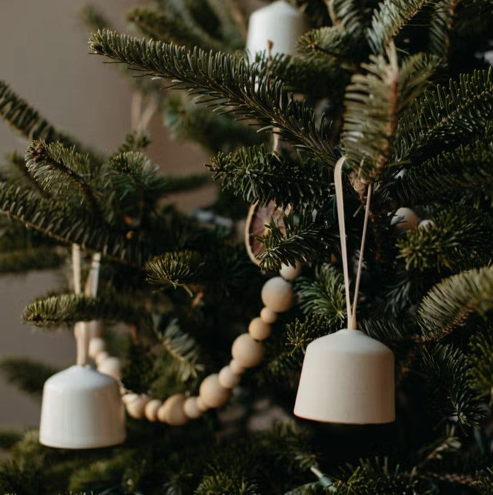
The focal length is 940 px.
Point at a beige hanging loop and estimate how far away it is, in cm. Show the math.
Location: (343, 242)
Opposite edges: (342, 156), (354, 329)
Apparent size = sqrt((354 - 342)^2 + (329 - 156)^2) = 173 px
Real size ≈ 10.2 cm
Depth = focal length * real size / apparent size = 940 * 10.2 / 173 = 55.4 cm
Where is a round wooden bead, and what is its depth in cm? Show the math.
Location: (277, 294)
Opposite edges: (272, 278), (283, 311)
Apparent size = sqrt((283 - 272)^2 + (311 - 278)^2) = 35 px
Real size ≈ 2.4 cm
Depth = focal length * real size / apparent size = 940 * 2.4 / 35 = 64.5 cm
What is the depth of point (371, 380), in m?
0.54
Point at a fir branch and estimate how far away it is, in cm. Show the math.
Location: (224, 85)
Opposite edges: (93, 34), (329, 133)
Apparent size = sqrt((329 - 93)^2 + (133 - 34)^2) = 256 px
Real size ≈ 15.6 cm
Depth = focal length * real size / apparent size = 940 * 15.6 / 256 = 57.3 cm
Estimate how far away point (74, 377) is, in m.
0.69
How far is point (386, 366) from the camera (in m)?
0.55
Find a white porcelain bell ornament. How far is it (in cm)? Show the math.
Location: (348, 360)
Opposite edges: (342, 159), (346, 423)
Apparent size = sqrt((346 - 342)^2 + (423 - 159)^2) = 264 px
Real size ≈ 15.3 cm
Depth = focal length * real size / apparent size = 940 * 15.3 / 264 = 54.5 cm
